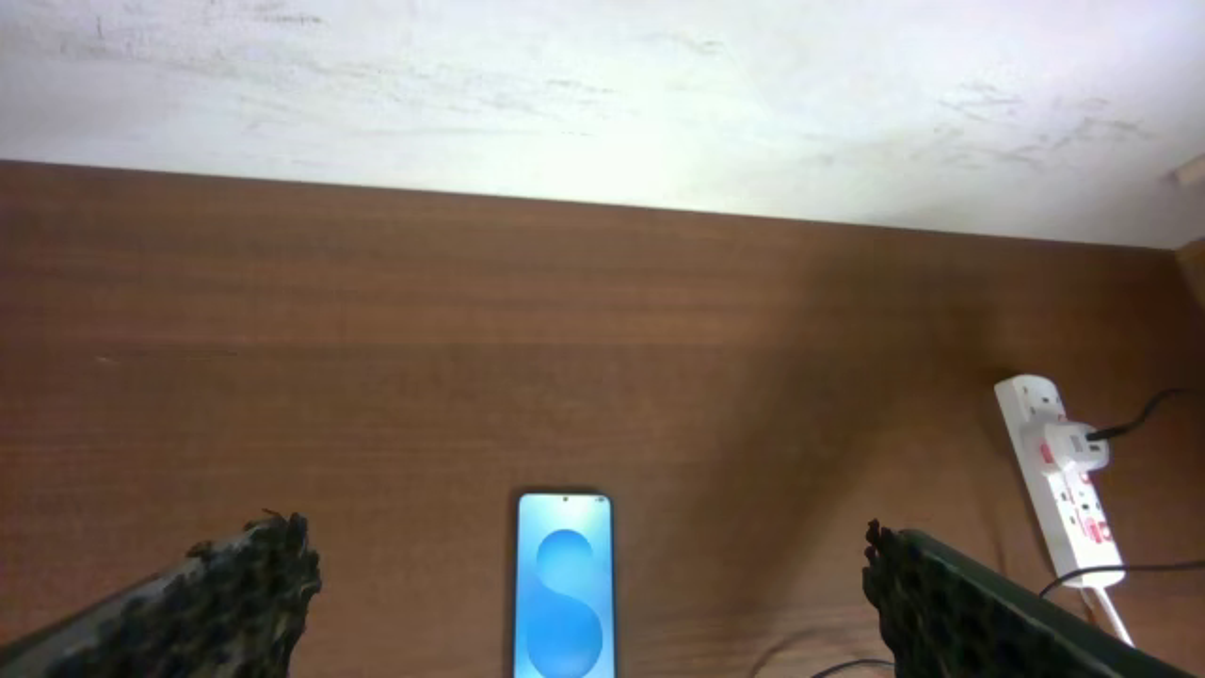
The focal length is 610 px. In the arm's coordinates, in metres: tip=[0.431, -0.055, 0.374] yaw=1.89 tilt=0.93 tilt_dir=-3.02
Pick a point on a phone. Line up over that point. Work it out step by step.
Phone: at (562, 552)
Where the gripper would land: (455, 613)
Error right in the picture ≈ 0.074 m
Error up in the picture ≈ 0.044 m
Picture right, in the arm's axes = (cos(yaw), sin(yaw)) = (cos(1.89), sin(1.89)) = (-0.314, 0.949)
Picture up, in the arm's axes = (-sin(yaw), cos(yaw)) = (-0.949, -0.314)
Move = error right · picture right + error up · picture up = 0.074 · (-0.314, 0.949) + 0.044 · (-0.949, -0.314) = (-0.065, 0.056) m
Goal = tip + move = (0.431, -0.055) + (-0.065, 0.056) = (0.366, 0.001) m
Length of the move = √((-0.065)² + 0.056²) = 0.086 m
Already lined up (within 0.02 m)? 0.086 ≥ 0.02, so no
